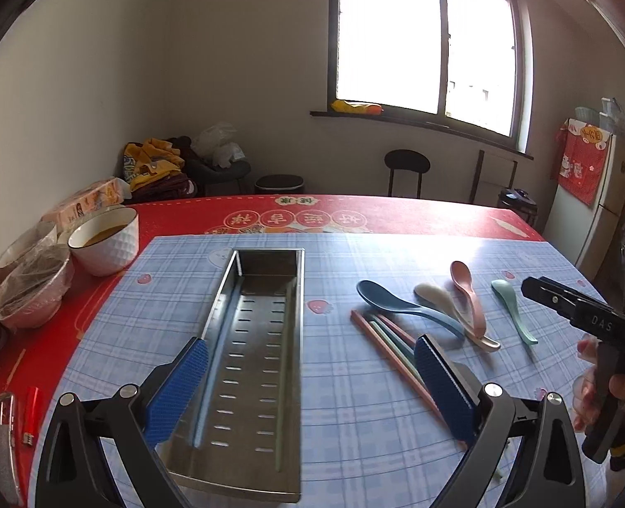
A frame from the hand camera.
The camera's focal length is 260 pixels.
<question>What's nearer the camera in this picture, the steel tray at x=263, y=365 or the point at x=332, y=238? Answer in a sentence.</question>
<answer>Pretty sure it's the steel tray at x=263, y=365.</answer>
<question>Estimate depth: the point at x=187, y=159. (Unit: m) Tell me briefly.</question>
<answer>About 0.890 m.</answer>
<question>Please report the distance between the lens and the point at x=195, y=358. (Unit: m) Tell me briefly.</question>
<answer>0.091 m from the camera.</answer>
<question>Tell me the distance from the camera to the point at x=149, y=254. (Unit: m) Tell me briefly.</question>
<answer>Approximately 0.383 m.</answer>
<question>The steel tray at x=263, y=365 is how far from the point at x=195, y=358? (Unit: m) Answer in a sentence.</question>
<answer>My estimate is 0.148 m.</answer>
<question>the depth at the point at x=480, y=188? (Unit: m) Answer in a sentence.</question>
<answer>It's about 1.335 m away.</answer>
